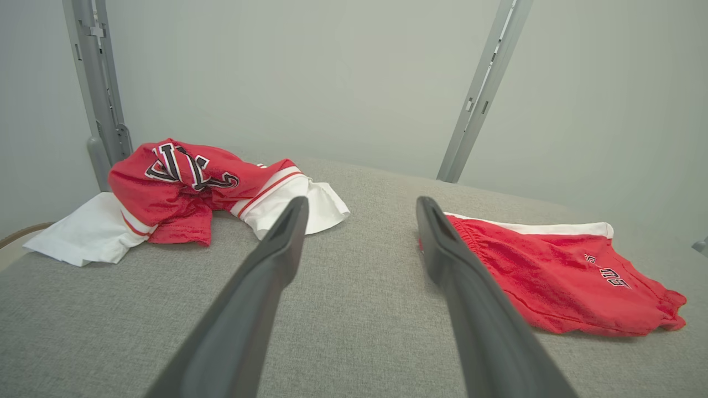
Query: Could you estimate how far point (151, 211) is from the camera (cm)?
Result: roughly 25 centimeters
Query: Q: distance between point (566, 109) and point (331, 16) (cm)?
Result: roughly 70 centimeters
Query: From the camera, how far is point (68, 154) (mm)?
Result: roughly 598 millimeters
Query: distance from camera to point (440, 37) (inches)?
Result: roughly 27 inches
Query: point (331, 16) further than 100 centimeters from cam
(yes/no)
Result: no
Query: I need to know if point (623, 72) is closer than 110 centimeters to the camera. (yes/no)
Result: yes
